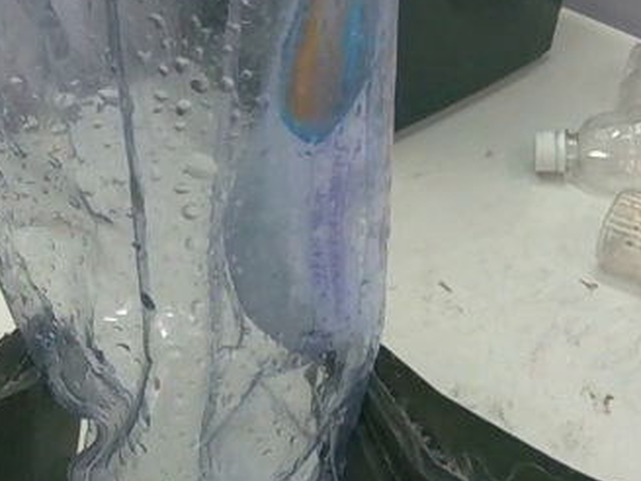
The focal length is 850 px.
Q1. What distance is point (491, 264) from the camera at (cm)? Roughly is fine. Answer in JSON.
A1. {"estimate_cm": 60}

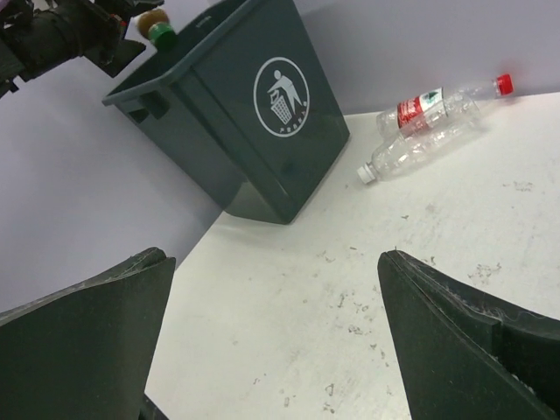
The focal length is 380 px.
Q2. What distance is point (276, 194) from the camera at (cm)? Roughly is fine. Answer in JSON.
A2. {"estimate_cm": 67}

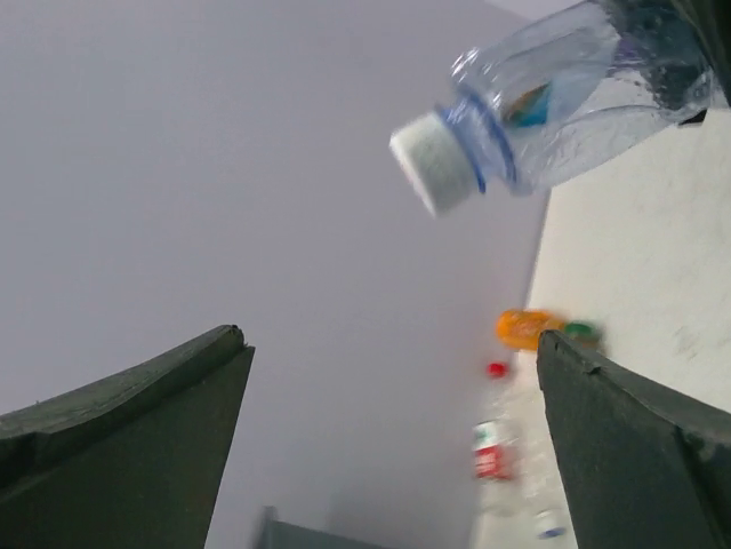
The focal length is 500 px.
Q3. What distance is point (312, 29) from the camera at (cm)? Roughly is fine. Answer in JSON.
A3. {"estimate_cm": 77}

